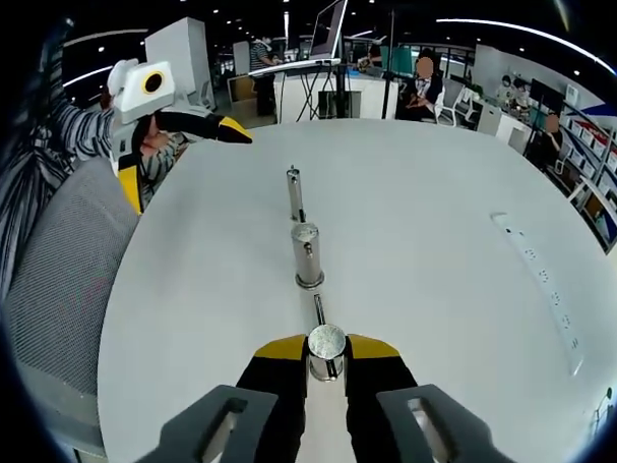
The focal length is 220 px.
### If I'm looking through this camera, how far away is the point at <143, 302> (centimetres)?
roughly 18.2 cm

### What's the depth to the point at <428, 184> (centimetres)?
roughly 30.8 cm

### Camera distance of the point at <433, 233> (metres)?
roughly 0.233 m

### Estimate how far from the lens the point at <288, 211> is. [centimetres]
roughly 27.2 cm

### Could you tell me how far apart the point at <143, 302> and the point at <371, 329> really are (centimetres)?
roughly 24.3 cm

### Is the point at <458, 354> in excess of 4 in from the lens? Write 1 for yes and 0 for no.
1

